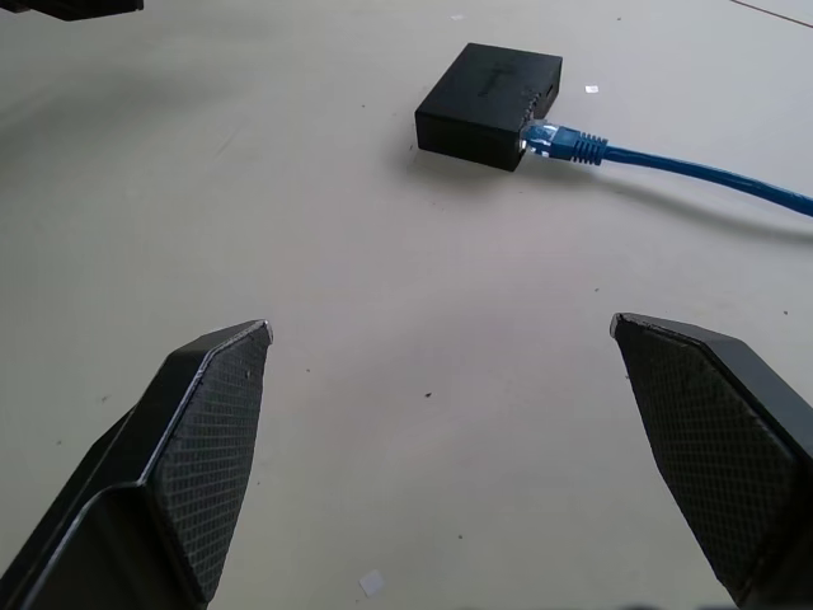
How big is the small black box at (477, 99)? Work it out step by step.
Actual size ≈ 4.9 cm
Endpoints: (433, 89), (544, 116)
Size in the image = sqrt((544 - 433)^2 + (116 - 89)^2) = 114 px
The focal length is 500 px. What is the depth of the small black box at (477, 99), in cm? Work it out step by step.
Depth = focal length * actual size / size in the image = 500 * 4.9 / 114 = 21.5 cm
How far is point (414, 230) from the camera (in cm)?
19.4
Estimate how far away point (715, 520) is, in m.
0.07
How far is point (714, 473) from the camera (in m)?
0.07
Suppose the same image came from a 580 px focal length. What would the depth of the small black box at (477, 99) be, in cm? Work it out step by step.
Depth = focal length * actual size / size in the image = 580 * 4.9 / 114 = 24.9 cm
